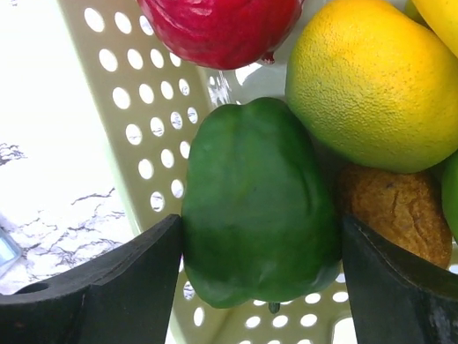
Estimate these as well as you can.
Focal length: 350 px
Estimate the camera's range to the green bell pepper at 262,221. [cm] Round it. Use a full sentence.
Measured from the camera, the green bell pepper at 262,221 is 12 cm away.

width of the green bell pepper at 262,221 in cm? Round it. Use a full sentence.
The breadth of the green bell pepper at 262,221 is about 6 cm.

which of the yellow-green fruit at 381,92 and the basket does the camera see from farther away
Use a full sentence.
Ranking the yellow-green fruit at 381,92 and the basket by depth, the farther comes out as the basket.

